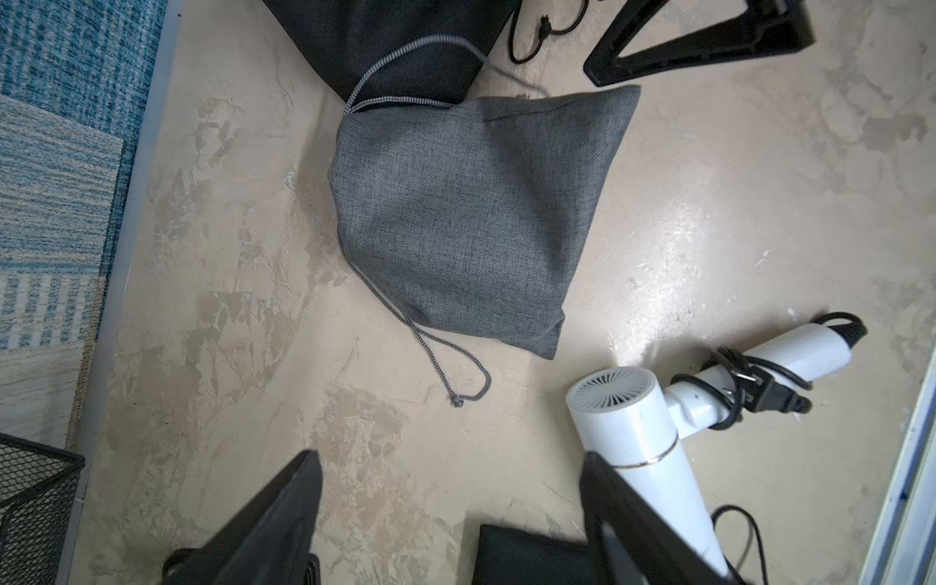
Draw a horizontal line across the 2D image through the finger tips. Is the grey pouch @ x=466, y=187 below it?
No.

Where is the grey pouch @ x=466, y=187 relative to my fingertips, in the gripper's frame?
0.010 m to the right; 0.041 m up; 0.172 m forward.

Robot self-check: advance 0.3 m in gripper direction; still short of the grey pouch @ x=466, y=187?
No.

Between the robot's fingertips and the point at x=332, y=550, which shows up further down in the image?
The point at x=332, y=550.

